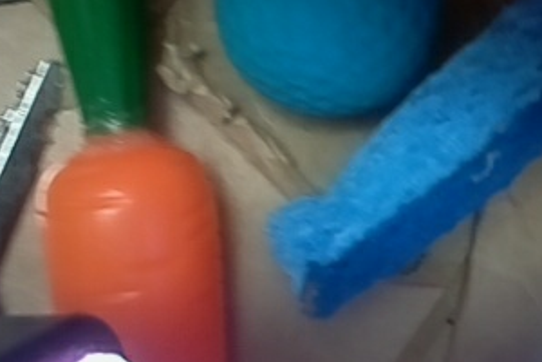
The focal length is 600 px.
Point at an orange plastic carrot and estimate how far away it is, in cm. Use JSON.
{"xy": [130, 205], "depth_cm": 9.7}
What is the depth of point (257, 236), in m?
0.126
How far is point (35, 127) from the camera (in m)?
0.118
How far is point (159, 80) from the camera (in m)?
0.122
